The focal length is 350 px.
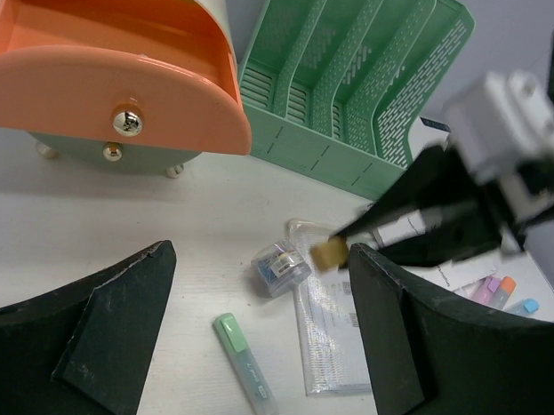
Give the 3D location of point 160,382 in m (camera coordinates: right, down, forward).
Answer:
(-0.114, 0.172, 0.337)

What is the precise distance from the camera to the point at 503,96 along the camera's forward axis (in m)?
0.15

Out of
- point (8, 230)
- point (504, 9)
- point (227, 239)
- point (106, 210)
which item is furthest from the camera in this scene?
point (504, 9)

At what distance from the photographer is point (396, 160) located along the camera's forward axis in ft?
2.11

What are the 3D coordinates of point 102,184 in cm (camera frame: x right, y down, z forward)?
(-22.0, -2.9, 43.6)

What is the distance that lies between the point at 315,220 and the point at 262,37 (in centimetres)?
37.4

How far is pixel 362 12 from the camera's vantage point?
0.60 metres

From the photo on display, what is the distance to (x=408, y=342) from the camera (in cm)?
8.3

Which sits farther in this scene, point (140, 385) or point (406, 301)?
point (140, 385)

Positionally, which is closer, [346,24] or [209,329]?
[209,329]

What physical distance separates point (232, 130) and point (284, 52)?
18.25 inches

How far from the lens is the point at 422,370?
0.249 ft

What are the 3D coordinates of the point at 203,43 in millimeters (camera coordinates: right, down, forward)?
(-75, -168, 354)

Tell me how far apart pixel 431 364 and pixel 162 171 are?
0.46 m

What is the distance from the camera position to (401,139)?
653mm

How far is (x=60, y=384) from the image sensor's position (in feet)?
0.24

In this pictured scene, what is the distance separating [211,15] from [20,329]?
0.32m

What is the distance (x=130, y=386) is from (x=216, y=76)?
30.9 centimetres

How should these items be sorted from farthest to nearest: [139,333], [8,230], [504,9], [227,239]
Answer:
[504,9]
[227,239]
[8,230]
[139,333]

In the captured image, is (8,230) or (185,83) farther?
(8,230)

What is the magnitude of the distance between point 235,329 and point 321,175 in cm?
31.2

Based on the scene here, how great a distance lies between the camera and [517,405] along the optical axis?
0.05 m

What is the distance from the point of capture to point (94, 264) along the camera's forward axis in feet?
1.24
